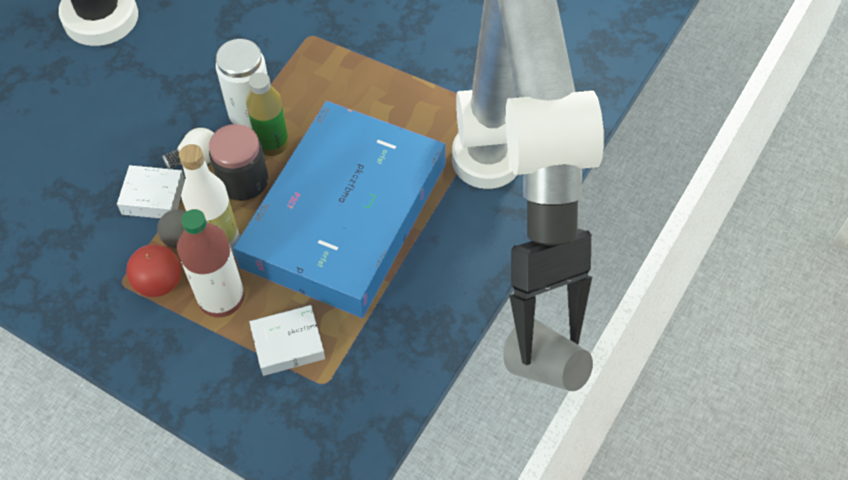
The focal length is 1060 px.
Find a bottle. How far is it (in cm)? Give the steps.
Position in the image: (209, 265)
Opposite edges: (185, 270), (232, 255)
Apparent span = √((232 - 185)² + (270 - 255)²) = 49 px
Actual span ≈ 6.3 cm
Distance = focal length · actual span / apparent span = 1060 · 6.3 / 49 = 136.3 cm
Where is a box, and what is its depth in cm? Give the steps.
Position in the image: (287, 340)
Opposite edges: (256, 348), (318, 332)
Apparent span = √((318 - 256)² + (348 - 332)²) = 64 px
Actual span ≈ 8.7 cm
Distance = focal length · actual span / apparent span = 1060 · 8.7 / 64 = 144.1 cm
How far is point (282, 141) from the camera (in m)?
1.635
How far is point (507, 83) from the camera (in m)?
1.386
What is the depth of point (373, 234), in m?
1.509
